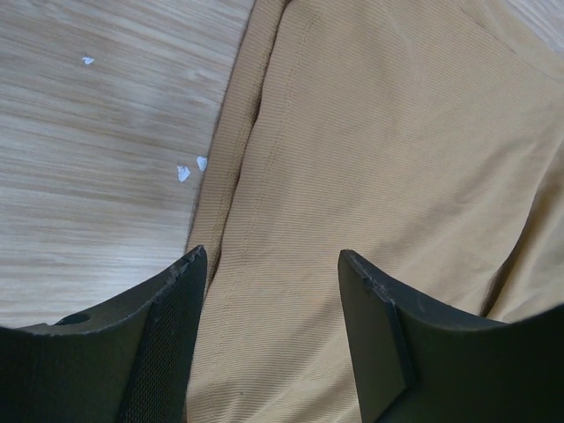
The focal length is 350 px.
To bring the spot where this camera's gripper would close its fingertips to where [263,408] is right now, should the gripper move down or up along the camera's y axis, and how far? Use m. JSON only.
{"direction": "down", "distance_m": 0.122}

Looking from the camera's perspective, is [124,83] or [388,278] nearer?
[388,278]

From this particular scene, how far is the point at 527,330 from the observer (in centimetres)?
4.2

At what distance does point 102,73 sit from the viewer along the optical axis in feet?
0.46

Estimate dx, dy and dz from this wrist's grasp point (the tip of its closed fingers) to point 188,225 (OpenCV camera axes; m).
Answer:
(-0.045, -0.012, 0.028)

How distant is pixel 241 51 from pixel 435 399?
155 millimetres

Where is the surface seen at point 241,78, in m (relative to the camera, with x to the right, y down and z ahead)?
(-0.020, -0.065, 0.165)

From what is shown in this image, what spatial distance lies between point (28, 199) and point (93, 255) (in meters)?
0.04

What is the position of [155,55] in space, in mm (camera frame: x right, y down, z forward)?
(-54, -67, 146)

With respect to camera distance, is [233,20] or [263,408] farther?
[263,408]

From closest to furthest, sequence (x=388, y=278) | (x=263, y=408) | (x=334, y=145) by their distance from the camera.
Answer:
(x=388, y=278)
(x=334, y=145)
(x=263, y=408)

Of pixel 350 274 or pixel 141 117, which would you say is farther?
pixel 141 117

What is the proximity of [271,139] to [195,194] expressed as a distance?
0.161ft

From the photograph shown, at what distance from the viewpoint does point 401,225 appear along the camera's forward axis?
25.1 centimetres

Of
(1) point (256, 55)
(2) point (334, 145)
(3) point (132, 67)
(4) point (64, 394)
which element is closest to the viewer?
(4) point (64, 394)

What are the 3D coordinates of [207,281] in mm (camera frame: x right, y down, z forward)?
(-42, 38, 193)

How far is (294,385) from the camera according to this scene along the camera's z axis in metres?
0.25

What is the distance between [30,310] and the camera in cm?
15.5

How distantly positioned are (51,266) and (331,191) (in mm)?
150

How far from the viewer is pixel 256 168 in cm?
18.4

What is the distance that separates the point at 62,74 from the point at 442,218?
25.9 cm

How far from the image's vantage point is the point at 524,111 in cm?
27.5

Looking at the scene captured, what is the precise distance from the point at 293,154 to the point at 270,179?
18mm

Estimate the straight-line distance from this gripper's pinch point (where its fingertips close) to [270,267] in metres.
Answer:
0.06

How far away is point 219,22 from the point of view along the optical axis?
15.3 centimetres

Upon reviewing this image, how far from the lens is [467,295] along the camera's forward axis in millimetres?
325

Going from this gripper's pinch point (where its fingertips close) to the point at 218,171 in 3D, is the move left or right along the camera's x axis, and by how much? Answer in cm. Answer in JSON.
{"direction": "left", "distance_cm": 2.9}
